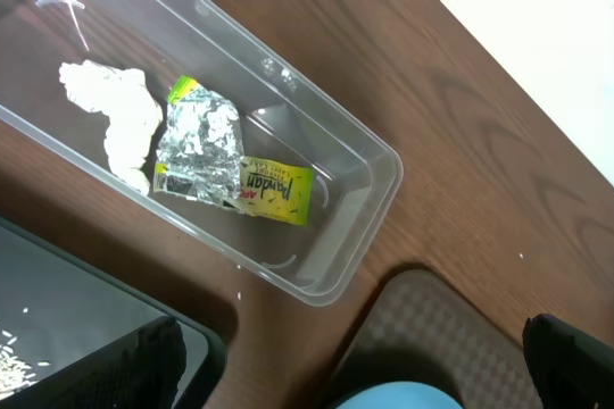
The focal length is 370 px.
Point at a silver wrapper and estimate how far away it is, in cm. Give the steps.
Pixel: (201, 143)
Opposite edges: (195, 199), (205, 88)
Span in pixels = √((205 − 195)² + (199 − 88)²) = 111 px
True span ≈ 8.8 cm
Depth = focal length × true span ÷ span in pixels = 370 × 8.8 ÷ 111 = 29.3 cm
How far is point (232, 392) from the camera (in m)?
0.303
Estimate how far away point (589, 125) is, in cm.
50.8
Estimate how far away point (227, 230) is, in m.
0.319
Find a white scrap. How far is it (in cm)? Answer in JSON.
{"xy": [107, 91], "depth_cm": 27.2}
